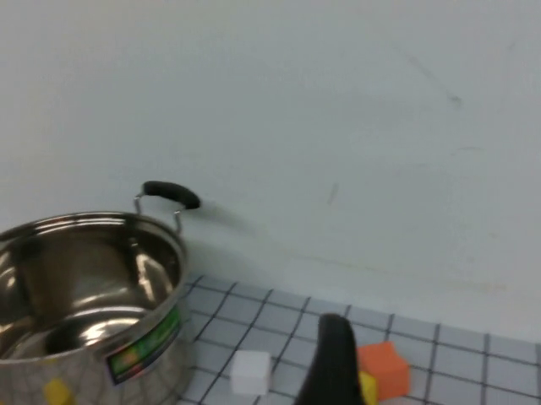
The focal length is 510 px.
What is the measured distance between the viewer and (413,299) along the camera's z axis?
1.841ft

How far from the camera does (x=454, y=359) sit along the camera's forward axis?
517 mm

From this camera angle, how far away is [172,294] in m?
0.427

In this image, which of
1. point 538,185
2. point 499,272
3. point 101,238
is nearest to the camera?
point 538,185

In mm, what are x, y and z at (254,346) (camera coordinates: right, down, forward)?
(-16, 142, 547)

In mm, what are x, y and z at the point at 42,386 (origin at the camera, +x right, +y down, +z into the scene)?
(-166, 127, 379)

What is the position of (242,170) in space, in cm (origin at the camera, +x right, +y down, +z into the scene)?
(-3.0, -4.7, 56.7)

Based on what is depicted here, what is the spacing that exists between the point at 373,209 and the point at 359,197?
19mm

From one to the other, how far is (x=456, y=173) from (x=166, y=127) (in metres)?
0.311

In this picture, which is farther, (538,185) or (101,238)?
(101,238)

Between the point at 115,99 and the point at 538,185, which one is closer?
the point at 538,185

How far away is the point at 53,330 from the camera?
0.562 metres

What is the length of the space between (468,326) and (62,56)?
21.16 inches

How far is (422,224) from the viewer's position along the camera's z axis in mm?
515

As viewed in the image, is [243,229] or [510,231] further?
[243,229]

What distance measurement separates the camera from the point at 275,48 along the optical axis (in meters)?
0.487

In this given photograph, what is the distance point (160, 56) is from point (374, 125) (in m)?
0.233

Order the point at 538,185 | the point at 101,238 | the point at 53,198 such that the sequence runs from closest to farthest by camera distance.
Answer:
the point at 538,185 → the point at 101,238 → the point at 53,198

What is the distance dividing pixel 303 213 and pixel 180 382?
0.215 metres

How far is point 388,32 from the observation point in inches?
17.47

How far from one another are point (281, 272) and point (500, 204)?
254 mm

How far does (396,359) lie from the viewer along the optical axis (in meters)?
0.476

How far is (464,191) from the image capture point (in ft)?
1.586
